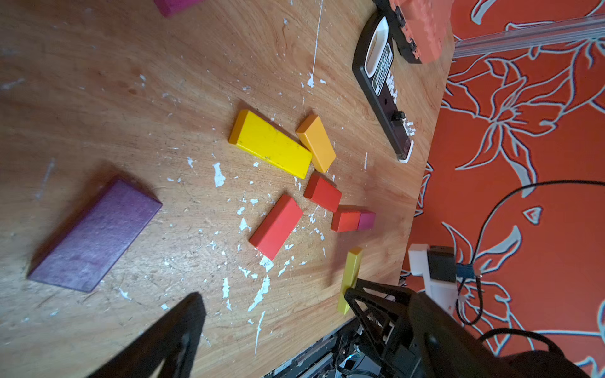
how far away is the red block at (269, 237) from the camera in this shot 0.216 m
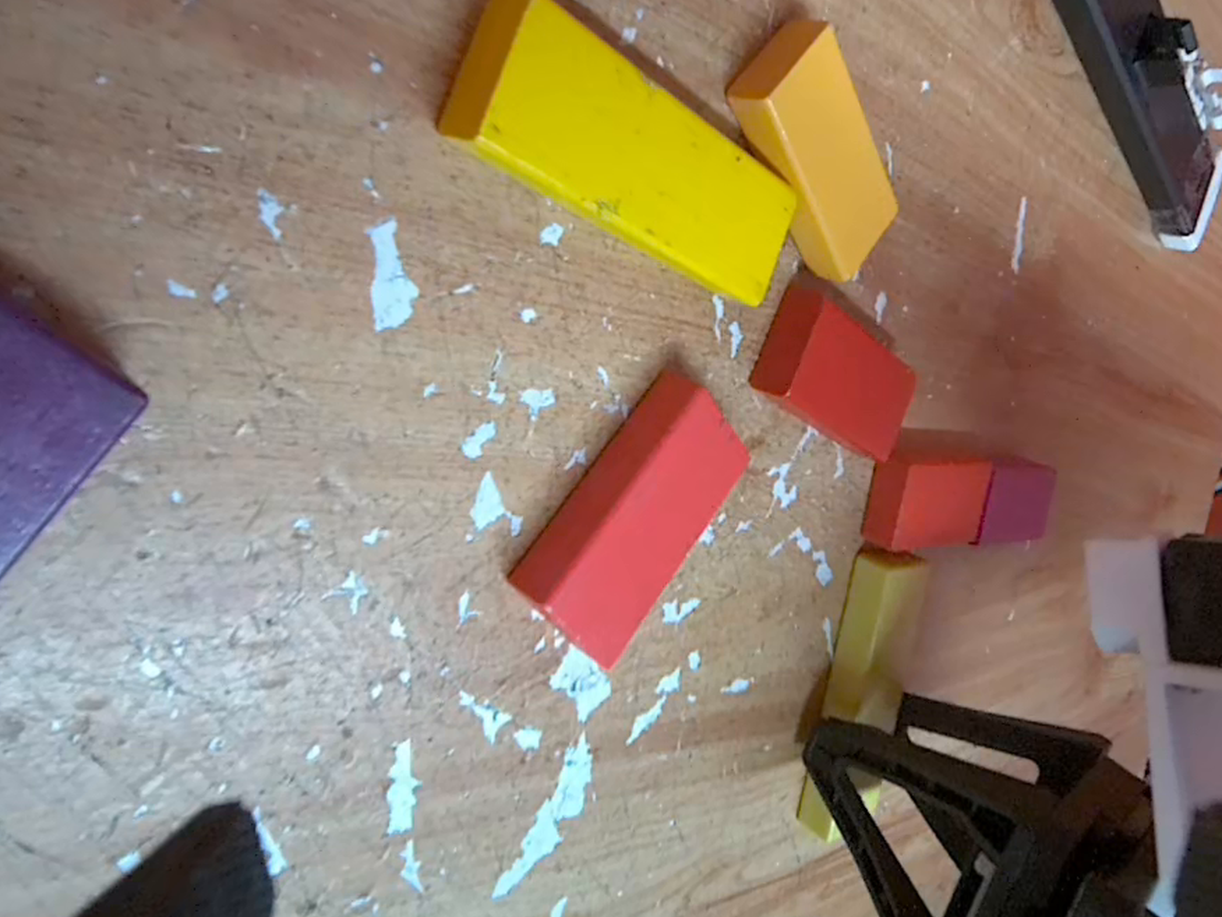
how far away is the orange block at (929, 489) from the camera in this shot 0.316 m
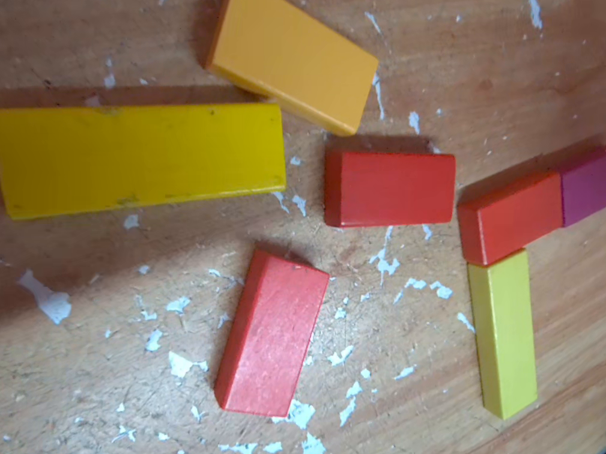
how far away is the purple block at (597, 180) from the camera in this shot 0.223 m
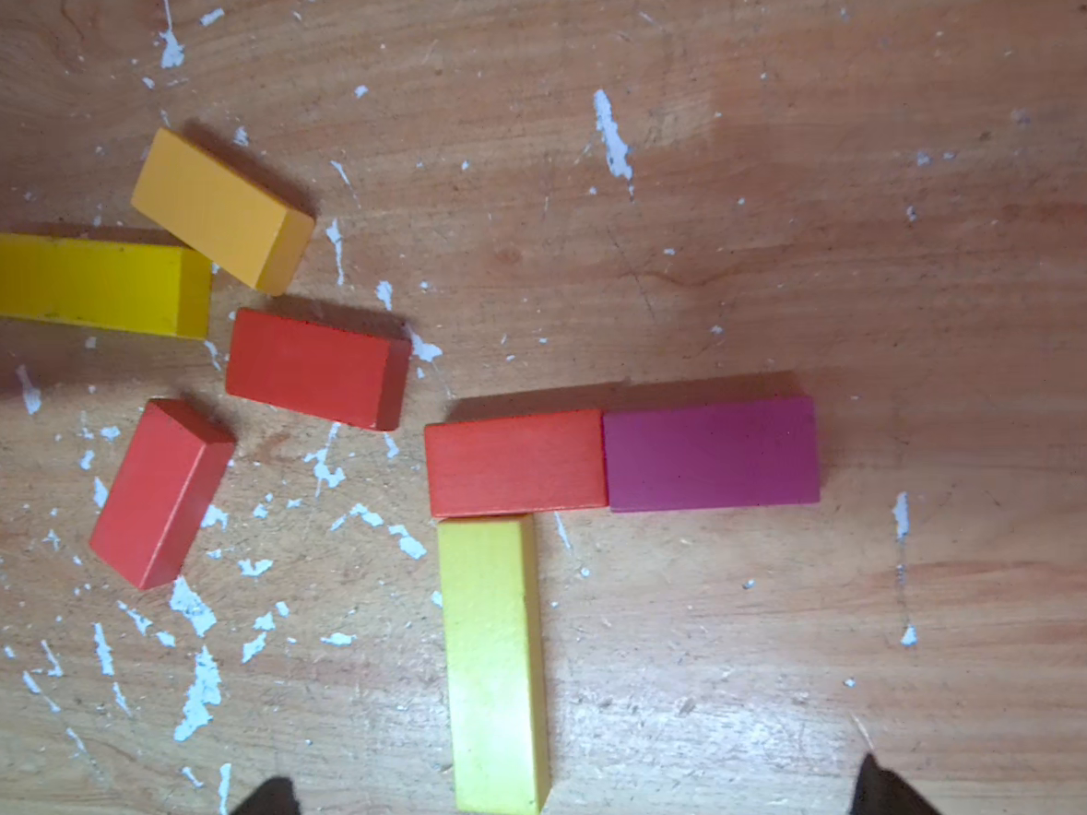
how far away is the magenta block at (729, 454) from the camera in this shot 0.179 m
